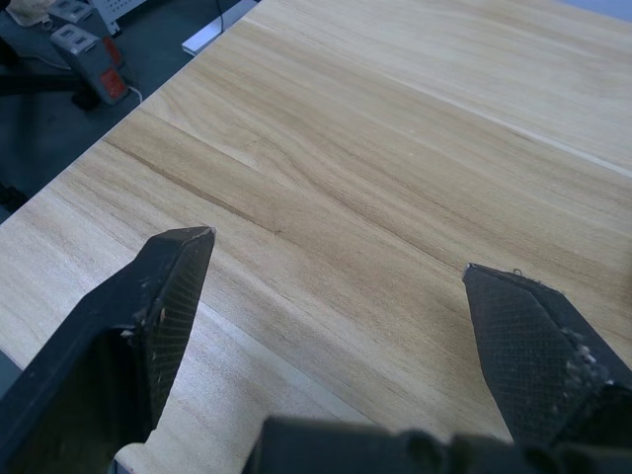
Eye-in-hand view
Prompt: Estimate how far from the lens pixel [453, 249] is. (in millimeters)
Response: 154 mm.

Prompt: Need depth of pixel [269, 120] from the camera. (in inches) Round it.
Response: 8 in.

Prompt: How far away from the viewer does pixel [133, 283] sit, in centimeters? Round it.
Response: 7 cm.

